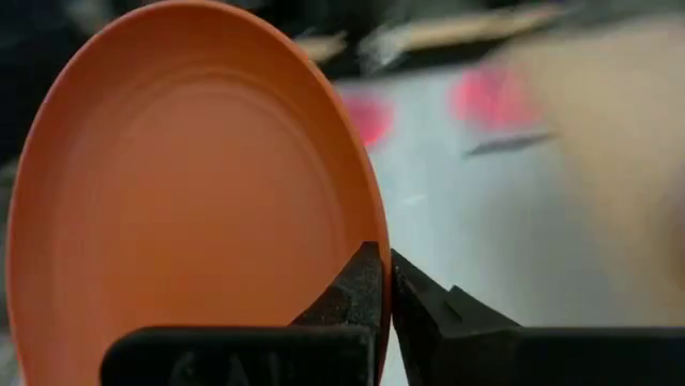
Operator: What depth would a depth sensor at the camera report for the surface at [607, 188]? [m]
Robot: 0.232 meters.
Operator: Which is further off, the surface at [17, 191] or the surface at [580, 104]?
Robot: The surface at [580, 104].
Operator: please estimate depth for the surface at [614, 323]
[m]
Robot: 0.317 meters.
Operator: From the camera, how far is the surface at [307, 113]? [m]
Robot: 0.132 meters.
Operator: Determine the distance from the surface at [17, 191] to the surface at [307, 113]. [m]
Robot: 0.155 meters.
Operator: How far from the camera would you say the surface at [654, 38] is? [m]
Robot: 0.332 meters.
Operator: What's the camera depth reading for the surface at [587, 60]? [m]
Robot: 0.324 meters.
